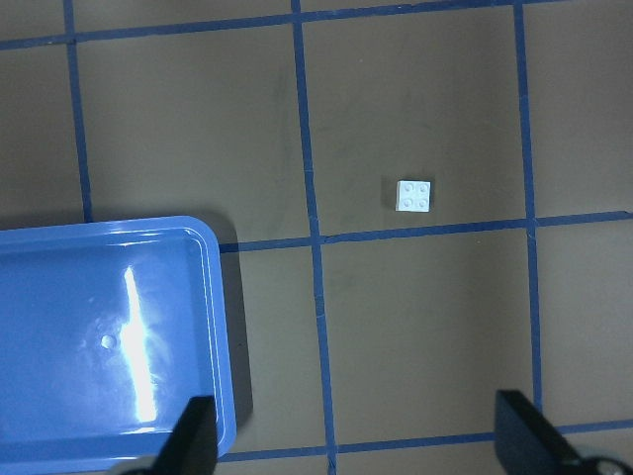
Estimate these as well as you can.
Input: Could you work out the distance between pixel x=271, y=416 and pixel x=366, y=210? Answer in inches.
Output: 10.0 inches
Input: What is the distance between the camera and pixel x=271, y=416? Answer in inches.
Output: 20.4 inches
Input: Looking at this photo, what's the depth of pixel x=591, y=159? Answer in inches.
Output: 19.7 inches
Input: If I drew a straight line from pixel x=129, y=357 to pixel x=137, y=235, how long would it be? Answer in inches.
Output: 5.6 inches
Input: Distance of pixel x=366, y=210 from the lens? Answer in inches.
Output: 19.8 inches
Input: How far into the scene is pixel x=537, y=325, counting from the camera? Answer in inches.
Output: 20.2 inches
